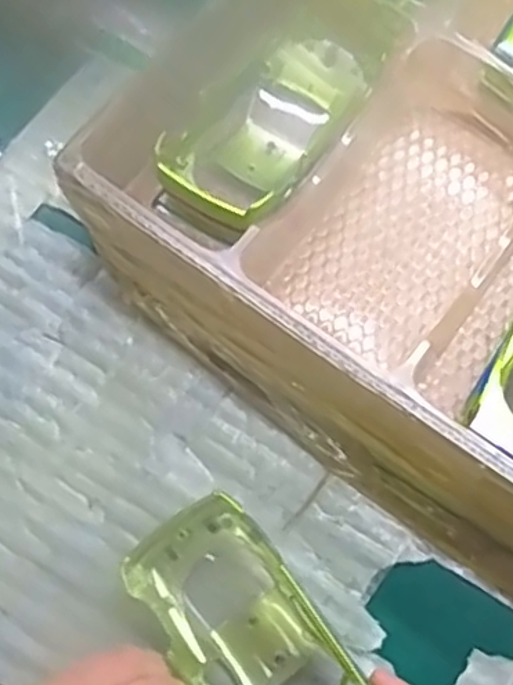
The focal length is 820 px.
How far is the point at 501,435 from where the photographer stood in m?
0.305

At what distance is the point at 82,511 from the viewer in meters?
0.342

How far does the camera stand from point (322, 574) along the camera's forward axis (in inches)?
12.79

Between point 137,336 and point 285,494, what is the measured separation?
0.096m

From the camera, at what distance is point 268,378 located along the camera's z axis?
1.137ft

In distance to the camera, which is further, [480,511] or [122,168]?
[122,168]

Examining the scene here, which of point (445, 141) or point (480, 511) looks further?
point (445, 141)

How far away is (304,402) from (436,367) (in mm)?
59

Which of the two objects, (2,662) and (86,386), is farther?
(86,386)

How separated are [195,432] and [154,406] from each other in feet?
0.070

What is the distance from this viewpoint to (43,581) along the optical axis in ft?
1.093

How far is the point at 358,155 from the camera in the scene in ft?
1.252

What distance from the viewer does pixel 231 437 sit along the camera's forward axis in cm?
34.9

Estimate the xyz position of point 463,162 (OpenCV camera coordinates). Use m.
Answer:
(0.097, -0.083, 0.378)

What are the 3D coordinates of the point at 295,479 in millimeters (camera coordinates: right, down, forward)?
(17, 58, 341)

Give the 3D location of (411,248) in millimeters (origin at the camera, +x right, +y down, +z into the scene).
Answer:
(70, -42, 366)

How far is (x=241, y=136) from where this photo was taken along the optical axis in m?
0.379

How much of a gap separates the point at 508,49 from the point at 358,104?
71 millimetres

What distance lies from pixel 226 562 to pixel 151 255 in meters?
0.126

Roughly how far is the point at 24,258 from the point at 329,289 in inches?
5.44

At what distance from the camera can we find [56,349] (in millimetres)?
365
